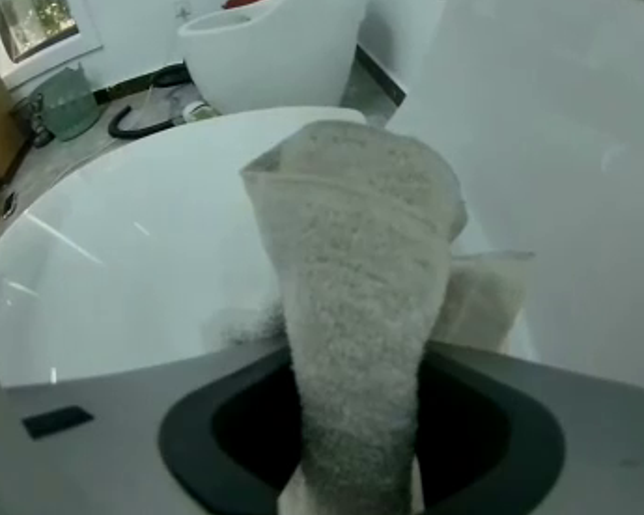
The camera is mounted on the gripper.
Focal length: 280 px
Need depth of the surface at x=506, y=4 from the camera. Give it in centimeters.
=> 12.1 cm.
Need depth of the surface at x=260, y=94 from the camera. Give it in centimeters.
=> 87.2 cm.
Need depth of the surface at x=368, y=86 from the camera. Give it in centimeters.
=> 117.5 cm.
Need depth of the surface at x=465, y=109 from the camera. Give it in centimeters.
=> 19.9 cm.
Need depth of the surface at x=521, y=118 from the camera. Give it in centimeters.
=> 14.5 cm.
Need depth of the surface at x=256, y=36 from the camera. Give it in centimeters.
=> 68.3 cm.
